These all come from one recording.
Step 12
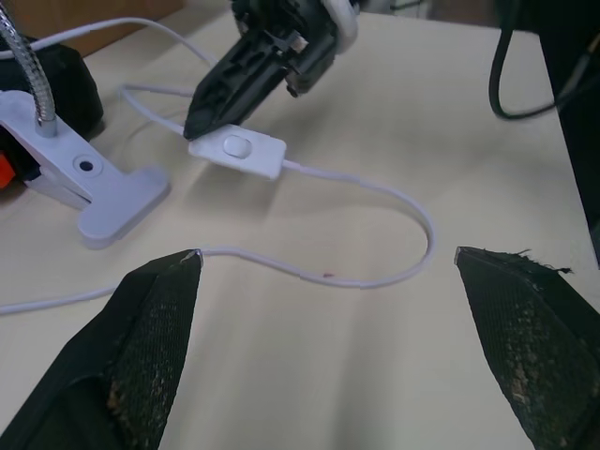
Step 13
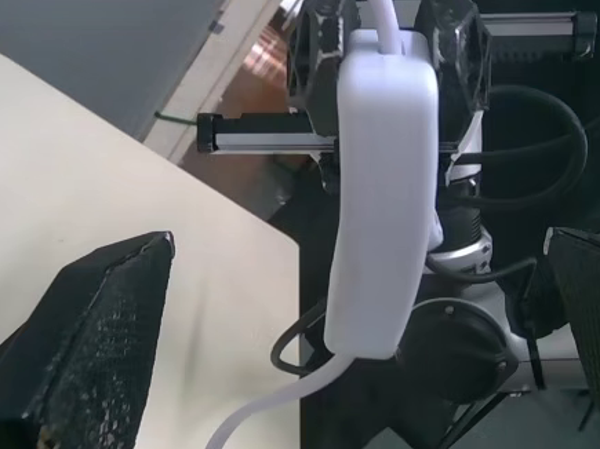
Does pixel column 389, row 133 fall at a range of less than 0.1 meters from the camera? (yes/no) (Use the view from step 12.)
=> No
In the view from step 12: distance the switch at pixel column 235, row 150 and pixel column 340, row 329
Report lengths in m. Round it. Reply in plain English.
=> The distance is about 0.12 meters.
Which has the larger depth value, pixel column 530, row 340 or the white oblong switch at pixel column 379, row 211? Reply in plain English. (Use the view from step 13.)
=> Pixel column 530, row 340.
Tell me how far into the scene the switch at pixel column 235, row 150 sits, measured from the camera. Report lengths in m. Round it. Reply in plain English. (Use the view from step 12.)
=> It's roughly 0.22 meters from the lens.
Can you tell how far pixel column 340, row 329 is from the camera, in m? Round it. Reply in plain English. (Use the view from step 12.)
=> About 0.20 meters.
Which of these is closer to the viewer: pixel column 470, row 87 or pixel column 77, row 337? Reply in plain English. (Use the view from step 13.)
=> It looks like pixel column 77, row 337 is nearer.
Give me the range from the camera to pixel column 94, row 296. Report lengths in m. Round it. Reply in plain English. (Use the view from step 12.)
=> Pixel column 94, row 296 sits about 0.21 meters away.
